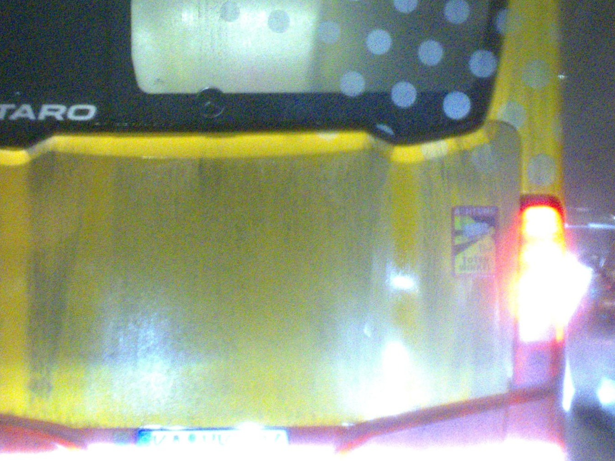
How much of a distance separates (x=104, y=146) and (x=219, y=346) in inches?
30.9

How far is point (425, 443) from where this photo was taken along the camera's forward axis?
17.7 feet

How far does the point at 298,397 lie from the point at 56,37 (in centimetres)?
148

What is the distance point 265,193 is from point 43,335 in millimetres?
900

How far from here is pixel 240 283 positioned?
212 inches

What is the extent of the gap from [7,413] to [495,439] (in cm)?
168

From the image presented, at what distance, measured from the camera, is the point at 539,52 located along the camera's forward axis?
5.40m

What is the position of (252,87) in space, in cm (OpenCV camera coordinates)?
(-19, -49, 539)

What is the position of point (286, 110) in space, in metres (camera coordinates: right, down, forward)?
(-0.07, -0.41, 5.39)

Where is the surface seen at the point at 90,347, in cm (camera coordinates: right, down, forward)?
(-74, 40, 537)

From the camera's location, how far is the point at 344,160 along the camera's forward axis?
5369mm

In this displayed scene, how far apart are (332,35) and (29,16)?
1039 mm

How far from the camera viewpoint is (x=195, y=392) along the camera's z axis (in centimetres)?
538

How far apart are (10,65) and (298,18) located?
1.00 meters

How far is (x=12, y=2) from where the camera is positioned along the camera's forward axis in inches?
212

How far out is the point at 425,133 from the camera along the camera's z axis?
5.41 m

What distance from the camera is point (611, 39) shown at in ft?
17.4

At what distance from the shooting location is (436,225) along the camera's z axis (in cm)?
541
